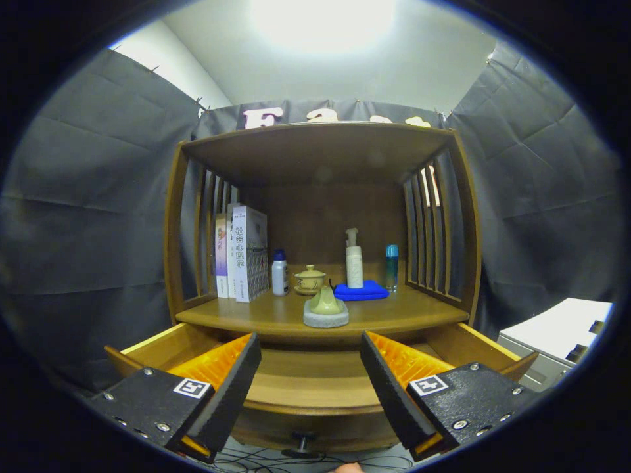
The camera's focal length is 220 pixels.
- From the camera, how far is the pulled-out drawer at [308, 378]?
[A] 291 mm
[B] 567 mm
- A
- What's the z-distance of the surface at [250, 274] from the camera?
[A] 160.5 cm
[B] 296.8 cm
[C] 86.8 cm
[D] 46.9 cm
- D
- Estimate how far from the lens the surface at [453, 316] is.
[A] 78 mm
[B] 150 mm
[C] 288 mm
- C
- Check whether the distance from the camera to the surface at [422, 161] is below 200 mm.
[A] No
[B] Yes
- A
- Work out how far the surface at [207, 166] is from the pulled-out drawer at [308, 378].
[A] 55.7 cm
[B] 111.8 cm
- A
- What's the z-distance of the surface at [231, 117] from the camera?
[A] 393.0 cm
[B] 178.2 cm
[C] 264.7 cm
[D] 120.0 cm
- D
